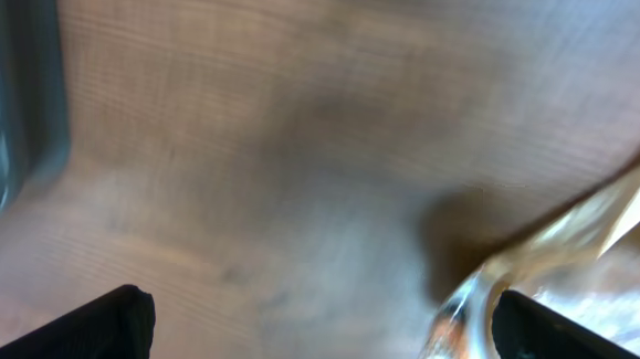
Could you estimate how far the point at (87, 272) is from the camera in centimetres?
27.4 centimetres

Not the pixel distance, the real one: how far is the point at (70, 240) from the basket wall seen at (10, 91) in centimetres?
12.9 centimetres

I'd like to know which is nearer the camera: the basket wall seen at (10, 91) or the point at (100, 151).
the basket wall seen at (10, 91)

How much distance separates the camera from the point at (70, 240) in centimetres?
26.8 centimetres

